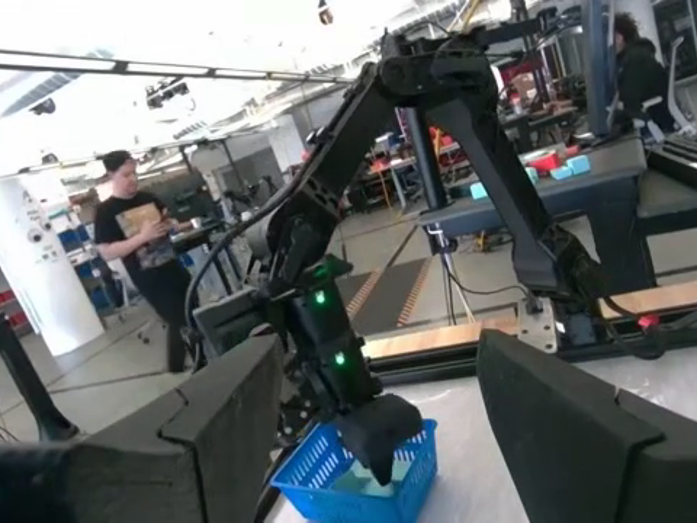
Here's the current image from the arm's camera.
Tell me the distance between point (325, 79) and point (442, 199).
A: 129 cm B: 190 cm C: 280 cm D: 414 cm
D
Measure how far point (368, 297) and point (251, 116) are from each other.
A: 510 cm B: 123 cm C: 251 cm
C
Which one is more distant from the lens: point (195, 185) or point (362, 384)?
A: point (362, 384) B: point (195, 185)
B
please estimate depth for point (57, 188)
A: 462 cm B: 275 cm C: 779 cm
A
